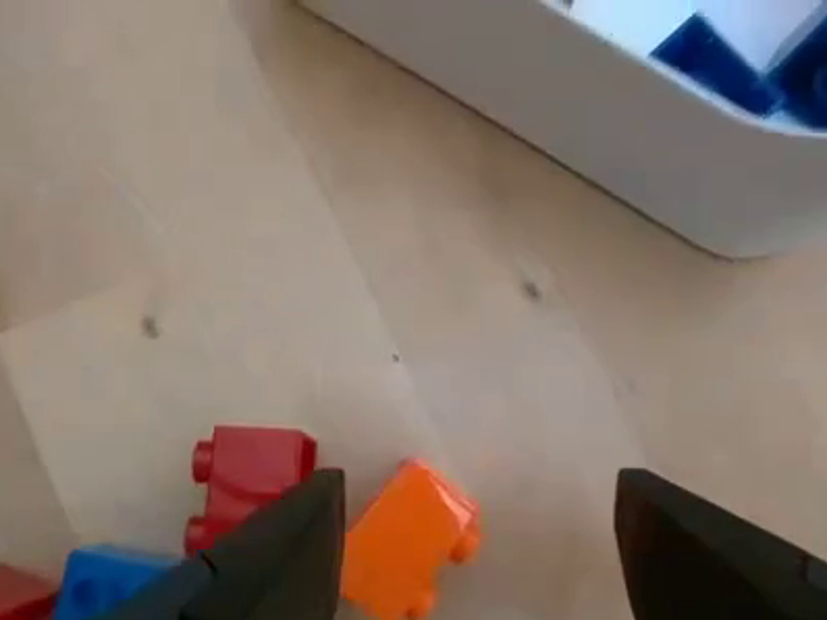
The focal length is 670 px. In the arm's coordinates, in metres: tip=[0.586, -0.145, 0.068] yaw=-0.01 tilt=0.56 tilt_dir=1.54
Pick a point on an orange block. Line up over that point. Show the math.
Orange block: at (404, 544)
Spot straight below the gripper: (463, 495)
Offset right in the picture: about -0.013 m
Offset up in the picture: about -0.011 m
Picture right, in the arm's axes = (cos(yaw), sin(yaw)) = (cos(-0.01), sin(-0.01)) = (1.000, -0.010)
Picture up, in the arm's axes = (-sin(yaw), cos(yaw)) = (0.010, 1.000)
Move = offset right * picture right + offset up * picture up = -0.013 * (1.000, -0.010) + (-0.011) * (0.010, 1.000) = (-0.013, -0.011) m
Goal = tip + move = (0.586, -0.145) + (-0.013, -0.011) = (0.573, -0.156) m
Distance to move = sqrt((-0.013)^2 + (-0.011)^2) = 0.017 m
Lined up already (within 0.02 m)? 0.017 < 0.02, so yes
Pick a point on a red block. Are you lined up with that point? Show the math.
Red block: at (248, 477)
Spot straight below the gripper: (463, 495)
Offset right in the picture: about -0.047 m
Offset up in the picture: about 0.003 m
Picture right, in the arm's axes = (cos(yaw), sin(yaw)) = (cos(-0.01), sin(-0.01)) = (1.000, -0.010)
Picture up, in the arm's axes = (-sin(yaw), cos(yaw)) = (0.010, 1.000)
Move = offset right * picture right + offset up * picture up = -0.047 * (1.000, -0.010) + 0.003 * (0.010, 1.000) = (-0.047, 0.003) m
Goal = tip + move = (0.586, -0.145) + (-0.047, 0.003) = (0.539, -0.142) m
Distance to move = sqrt((-0.047)^2 + 0.003^2) = 0.047 m
Lined up (within 0.02 m)? 0.047 >= 0.02, so no
